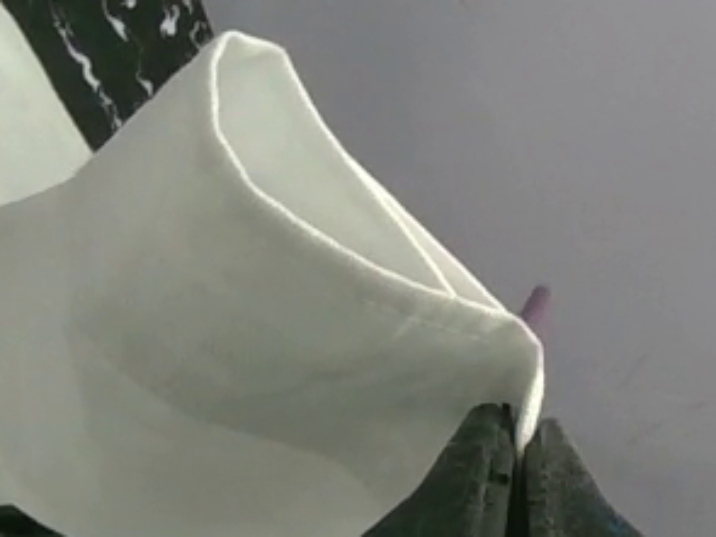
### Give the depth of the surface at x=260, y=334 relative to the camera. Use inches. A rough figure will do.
6

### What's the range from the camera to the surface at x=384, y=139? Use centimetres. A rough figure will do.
69

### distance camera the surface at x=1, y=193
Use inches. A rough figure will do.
20

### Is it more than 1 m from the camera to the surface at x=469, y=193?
No.

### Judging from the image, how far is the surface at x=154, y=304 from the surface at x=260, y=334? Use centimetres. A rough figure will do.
2

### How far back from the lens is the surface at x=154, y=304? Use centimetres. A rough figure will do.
17

